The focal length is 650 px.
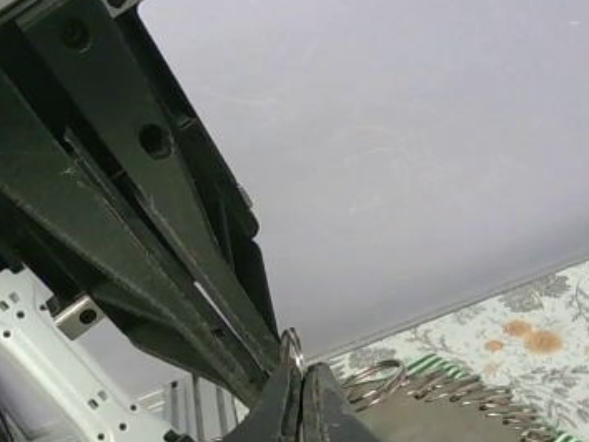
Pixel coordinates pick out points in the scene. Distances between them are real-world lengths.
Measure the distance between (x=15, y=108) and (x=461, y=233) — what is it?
0.749 metres

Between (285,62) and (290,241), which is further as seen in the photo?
(290,241)

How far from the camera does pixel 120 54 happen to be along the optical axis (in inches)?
6.88

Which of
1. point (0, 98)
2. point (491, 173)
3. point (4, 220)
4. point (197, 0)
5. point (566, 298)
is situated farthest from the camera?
point (491, 173)

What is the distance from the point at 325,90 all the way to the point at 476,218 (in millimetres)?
267

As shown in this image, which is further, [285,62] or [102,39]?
[285,62]

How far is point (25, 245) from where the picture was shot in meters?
0.200

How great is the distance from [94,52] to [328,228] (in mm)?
656

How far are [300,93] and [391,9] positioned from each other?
0.133 meters

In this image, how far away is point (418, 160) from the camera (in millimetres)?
805

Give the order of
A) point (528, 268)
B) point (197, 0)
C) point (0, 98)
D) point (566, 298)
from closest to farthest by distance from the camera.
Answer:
point (0, 98), point (197, 0), point (566, 298), point (528, 268)

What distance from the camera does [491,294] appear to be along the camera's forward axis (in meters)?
0.820

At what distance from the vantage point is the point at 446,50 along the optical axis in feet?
2.491

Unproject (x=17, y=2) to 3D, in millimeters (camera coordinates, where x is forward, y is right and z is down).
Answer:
(176, -72, -56)

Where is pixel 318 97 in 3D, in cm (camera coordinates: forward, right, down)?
(75.5, 2.8, -13.8)

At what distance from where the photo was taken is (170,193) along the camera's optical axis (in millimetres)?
175

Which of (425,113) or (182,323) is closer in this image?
(182,323)

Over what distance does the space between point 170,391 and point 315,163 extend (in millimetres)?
353

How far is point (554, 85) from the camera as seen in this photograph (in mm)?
798

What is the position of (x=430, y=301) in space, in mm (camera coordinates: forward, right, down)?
(889, 187, 111)

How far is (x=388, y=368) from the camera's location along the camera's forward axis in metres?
0.760

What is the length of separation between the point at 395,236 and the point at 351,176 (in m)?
0.104

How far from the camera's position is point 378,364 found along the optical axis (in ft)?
2.520
